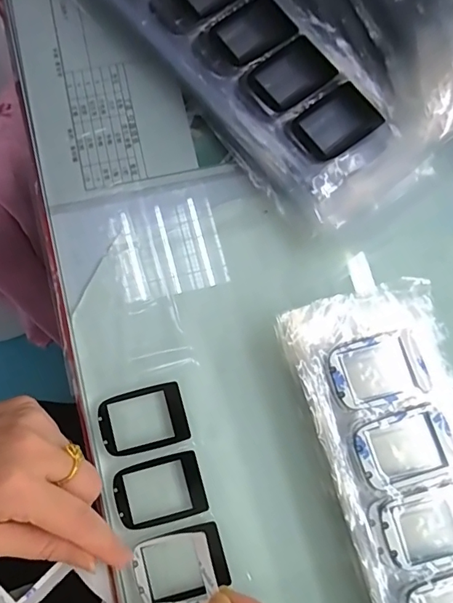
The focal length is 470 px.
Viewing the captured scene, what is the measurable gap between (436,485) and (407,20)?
0.255 metres

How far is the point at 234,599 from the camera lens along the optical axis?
0.739 feet

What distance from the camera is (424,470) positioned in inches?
10.24

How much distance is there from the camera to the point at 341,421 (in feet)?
0.852

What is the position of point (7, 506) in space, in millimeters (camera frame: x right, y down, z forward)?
(-104, 97, 206)

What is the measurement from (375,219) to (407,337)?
8.3 cm

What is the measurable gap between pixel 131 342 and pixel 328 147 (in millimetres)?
172

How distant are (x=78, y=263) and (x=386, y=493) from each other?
0.741 ft

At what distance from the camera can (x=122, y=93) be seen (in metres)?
0.335

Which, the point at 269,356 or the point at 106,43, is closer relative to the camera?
the point at 269,356

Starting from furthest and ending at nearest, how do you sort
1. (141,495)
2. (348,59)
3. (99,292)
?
1. (348,59)
2. (99,292)
3. (141,495)

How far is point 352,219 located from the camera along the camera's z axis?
1.033ft

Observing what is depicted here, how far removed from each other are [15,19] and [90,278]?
20.8 cm

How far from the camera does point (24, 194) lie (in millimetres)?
504

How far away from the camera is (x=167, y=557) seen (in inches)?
10.26

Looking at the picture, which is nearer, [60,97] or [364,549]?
[364,549]

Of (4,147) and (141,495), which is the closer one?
(141,495)

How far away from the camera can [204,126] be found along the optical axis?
0.337 meters

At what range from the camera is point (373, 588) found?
0.242 metres

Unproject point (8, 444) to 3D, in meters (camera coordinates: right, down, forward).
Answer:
(-0.108, 0.072, 0.218)

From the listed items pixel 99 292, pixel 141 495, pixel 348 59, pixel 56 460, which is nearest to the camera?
pixel 56 460

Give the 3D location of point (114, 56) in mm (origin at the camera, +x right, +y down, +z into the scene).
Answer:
(-81, -171, 339)
